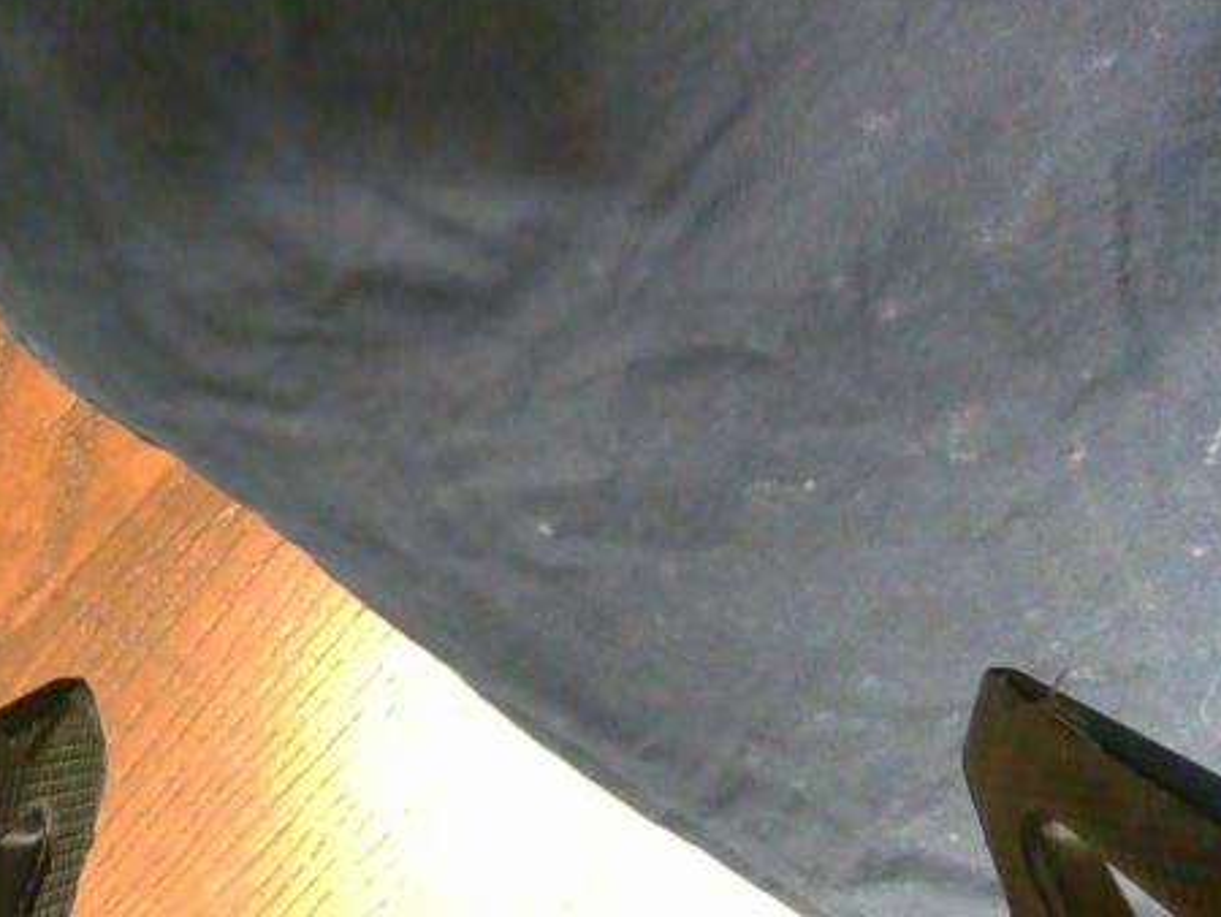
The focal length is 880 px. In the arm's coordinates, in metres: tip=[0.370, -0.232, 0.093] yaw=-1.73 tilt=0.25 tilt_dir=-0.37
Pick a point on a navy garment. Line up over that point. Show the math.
Navy garment: at (755, 294)
Going straight down, the gripper lands at: (504, 504)
Error right in the image ≈ 0.051 m
Error up in the image ≈ 0.046 m
Image right, in the arm's axes = (cos(yaw), sin(yaw)) = (cos(-1.73), sin(-1.73)) = (-0.159, -0.987)
Image up, in the arm's axes = (-sin(yaw), cos(yaw)) = (0.987, -0.159)
Move = error right × image right + error up × image up = 0.051 × (-0.159, -0.987) + 0.046 × (0.987, -0.159) = (0.037, -0.058) m
Goal = tip + move = (0.370, -0.232) + (0.037, -0.058) = (0.407, -0.290) m
Distance to move = √(0.037² + (-0.058)²) = 0.069 m
Lined up before the move (within 0.02 m)? 0.069 ≥ 0.02, so no
